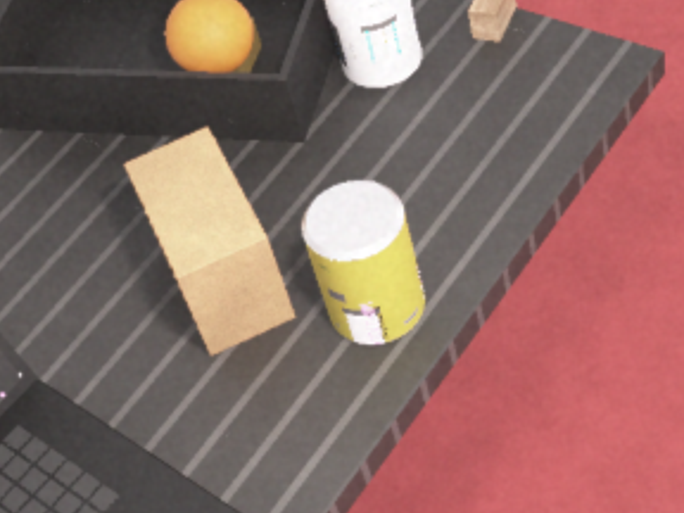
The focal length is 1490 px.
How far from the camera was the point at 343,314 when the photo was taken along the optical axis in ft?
3.604

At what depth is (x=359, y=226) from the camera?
1052 millimetres

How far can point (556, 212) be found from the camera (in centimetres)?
119.1

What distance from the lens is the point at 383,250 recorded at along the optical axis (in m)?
1.043

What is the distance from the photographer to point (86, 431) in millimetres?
1108

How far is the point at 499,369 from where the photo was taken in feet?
6.866

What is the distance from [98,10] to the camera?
1435 mm

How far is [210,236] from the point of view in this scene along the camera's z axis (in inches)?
42.89
